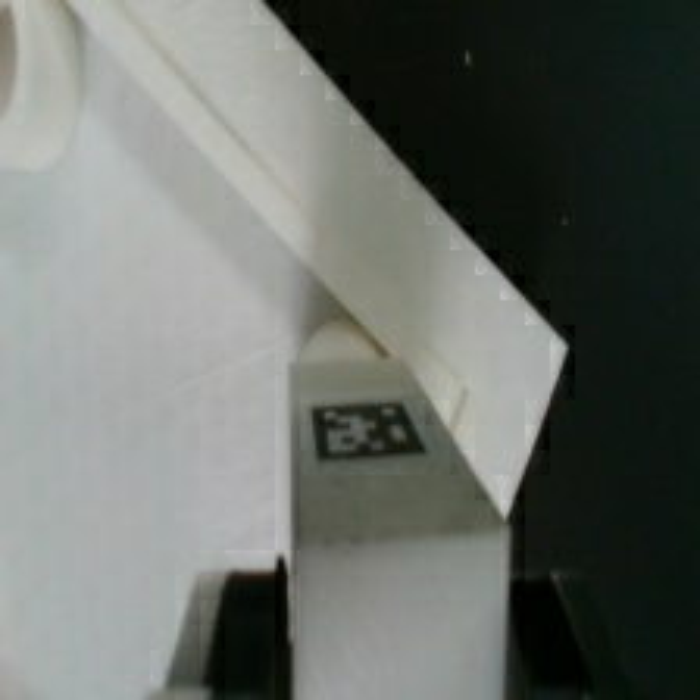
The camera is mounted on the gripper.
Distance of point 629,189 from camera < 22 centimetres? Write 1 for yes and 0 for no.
1

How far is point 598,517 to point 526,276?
roughly 5.4 centimetres

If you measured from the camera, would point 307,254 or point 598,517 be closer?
point 307,254

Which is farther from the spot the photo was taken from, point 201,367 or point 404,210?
point 201,367

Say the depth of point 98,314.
roughly 16.4 centimetres

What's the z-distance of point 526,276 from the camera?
roughly 16.4 centimetres

